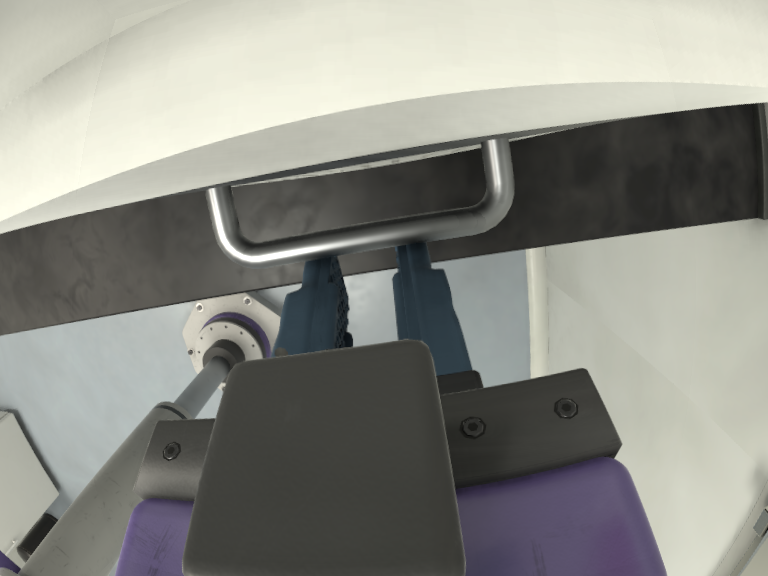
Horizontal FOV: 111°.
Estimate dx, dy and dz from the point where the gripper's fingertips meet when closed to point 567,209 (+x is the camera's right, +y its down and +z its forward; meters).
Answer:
(0.152, -0.054, 0.132)

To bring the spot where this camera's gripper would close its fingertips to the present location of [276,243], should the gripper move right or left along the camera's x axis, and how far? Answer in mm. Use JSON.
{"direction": "left", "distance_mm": 32}

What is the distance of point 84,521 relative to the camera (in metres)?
0.407

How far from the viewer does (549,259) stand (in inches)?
40.52

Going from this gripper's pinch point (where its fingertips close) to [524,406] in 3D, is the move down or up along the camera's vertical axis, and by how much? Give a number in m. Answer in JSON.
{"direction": "down", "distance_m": 0.030}

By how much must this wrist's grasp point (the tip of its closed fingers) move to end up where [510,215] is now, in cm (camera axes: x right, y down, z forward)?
(10.3, -4.7, 13.5)

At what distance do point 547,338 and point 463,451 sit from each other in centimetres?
117.7

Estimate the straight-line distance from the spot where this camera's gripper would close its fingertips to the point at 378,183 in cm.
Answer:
14.8

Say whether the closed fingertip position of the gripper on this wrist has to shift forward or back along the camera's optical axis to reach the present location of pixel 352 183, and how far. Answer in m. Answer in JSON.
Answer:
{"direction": "forward", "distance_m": 0.131}

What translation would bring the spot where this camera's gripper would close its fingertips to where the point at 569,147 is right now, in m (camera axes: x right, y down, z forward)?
(0.151, -0.102, 0.118)

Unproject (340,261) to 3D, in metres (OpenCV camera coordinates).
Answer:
(-0.034, -0.021, 0.307)

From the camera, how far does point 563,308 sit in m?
0.972

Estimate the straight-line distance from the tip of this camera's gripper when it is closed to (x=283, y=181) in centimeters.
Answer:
16.7

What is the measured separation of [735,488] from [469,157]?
535mm

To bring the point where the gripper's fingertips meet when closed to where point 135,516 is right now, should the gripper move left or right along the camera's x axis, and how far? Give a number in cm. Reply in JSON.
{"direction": "left", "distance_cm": 4.2}

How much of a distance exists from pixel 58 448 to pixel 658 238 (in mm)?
2441

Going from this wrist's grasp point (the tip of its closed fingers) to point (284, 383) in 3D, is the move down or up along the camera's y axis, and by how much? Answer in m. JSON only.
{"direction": "down", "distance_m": 0.022}

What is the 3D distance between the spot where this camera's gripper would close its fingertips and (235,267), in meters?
0.192

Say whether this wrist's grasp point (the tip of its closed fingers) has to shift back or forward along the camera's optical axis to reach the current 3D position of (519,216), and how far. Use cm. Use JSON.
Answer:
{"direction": "forward", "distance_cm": 13.5}

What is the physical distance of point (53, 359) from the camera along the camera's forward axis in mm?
1265
